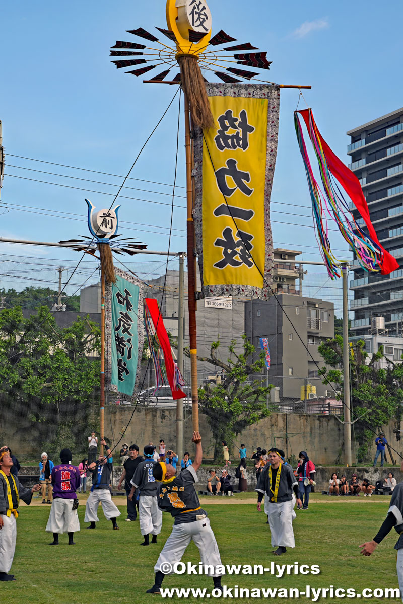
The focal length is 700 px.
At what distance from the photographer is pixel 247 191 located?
10.4 metres

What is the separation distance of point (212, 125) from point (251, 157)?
0.76 m

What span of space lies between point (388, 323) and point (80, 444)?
57.9 m

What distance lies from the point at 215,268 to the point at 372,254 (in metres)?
3.77

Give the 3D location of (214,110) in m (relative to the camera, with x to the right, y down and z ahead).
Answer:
(0.20, -2.83, 10.41)

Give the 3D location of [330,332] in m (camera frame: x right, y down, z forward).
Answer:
(10.49, 2.47, 57.09)

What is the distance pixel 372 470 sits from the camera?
32.4 meters

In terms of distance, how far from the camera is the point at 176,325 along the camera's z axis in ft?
157

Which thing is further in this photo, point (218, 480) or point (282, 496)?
point (218, 480)

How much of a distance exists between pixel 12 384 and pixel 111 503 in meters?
13.1

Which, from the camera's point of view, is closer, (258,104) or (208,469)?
(258,104)

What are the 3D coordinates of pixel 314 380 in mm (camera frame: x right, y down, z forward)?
(8047, 5599, 50250)

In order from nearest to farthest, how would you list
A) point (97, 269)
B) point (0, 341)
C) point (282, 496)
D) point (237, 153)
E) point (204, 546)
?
point (204, 546), point (237, 153), point (282, 496), point (97, 269), point (0, 341)

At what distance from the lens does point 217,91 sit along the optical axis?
34.4 feet

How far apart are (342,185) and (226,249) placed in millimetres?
3268

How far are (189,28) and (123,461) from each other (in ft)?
63.9

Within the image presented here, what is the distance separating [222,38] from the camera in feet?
35.5

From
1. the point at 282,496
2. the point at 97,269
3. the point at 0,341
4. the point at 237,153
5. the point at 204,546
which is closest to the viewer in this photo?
the point at 204,546

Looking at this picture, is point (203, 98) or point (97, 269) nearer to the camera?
point (203, 98)

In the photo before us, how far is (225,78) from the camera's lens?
1112cm

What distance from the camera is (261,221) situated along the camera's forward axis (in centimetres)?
1042

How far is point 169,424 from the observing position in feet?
103

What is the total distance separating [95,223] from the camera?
2234cm
